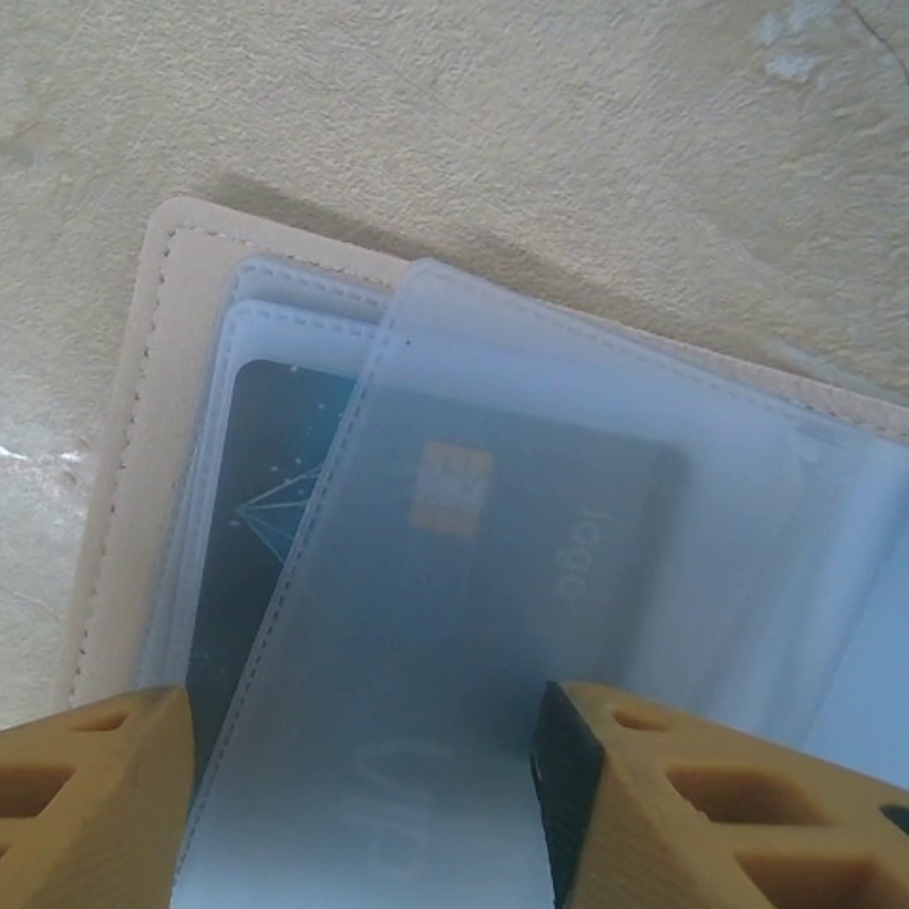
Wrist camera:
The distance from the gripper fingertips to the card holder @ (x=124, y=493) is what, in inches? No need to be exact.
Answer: Something like 2in.
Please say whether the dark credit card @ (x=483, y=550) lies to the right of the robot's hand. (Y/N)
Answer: Y
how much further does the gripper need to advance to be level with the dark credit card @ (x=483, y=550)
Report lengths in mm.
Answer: Close to 8mm.
